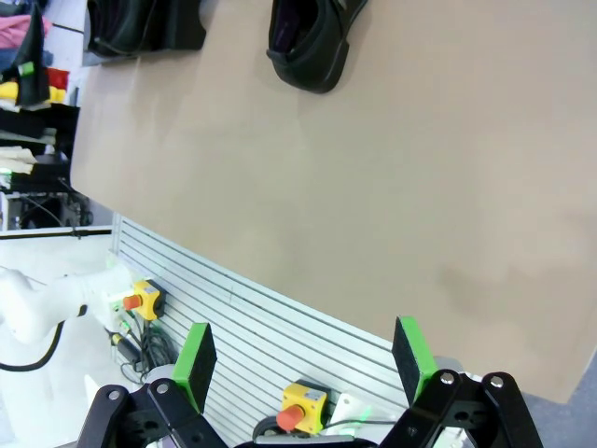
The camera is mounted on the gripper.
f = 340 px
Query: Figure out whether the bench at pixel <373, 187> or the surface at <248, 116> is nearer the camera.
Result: the bench at pixel <373, 187>
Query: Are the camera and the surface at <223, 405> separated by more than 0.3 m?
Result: yes
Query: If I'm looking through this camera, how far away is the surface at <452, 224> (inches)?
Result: 13.5 in
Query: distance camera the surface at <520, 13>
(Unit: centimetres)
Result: 27.1 cm
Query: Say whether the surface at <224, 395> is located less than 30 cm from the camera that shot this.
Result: no
